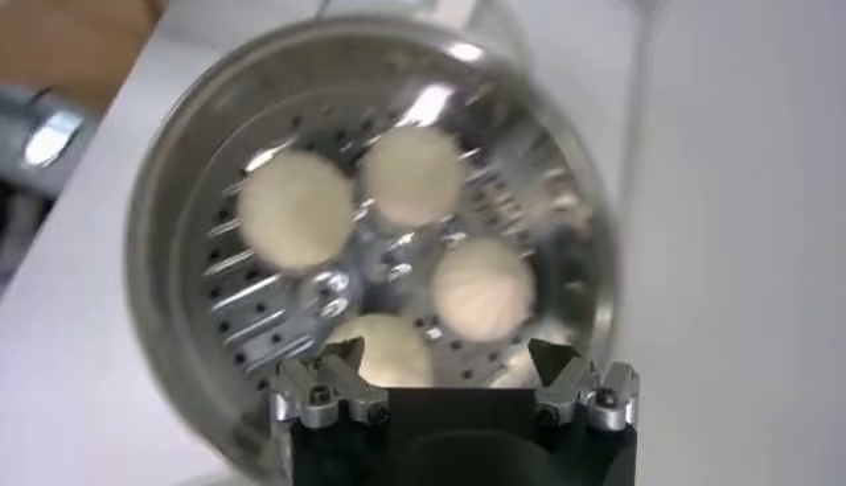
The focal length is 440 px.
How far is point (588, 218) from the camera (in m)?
0.32
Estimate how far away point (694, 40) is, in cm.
60.2
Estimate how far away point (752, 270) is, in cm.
50.8
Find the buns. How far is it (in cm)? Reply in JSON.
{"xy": [413, 172], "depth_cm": 30.1}
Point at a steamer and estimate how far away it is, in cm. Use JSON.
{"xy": [160, 200], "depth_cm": 23.3}
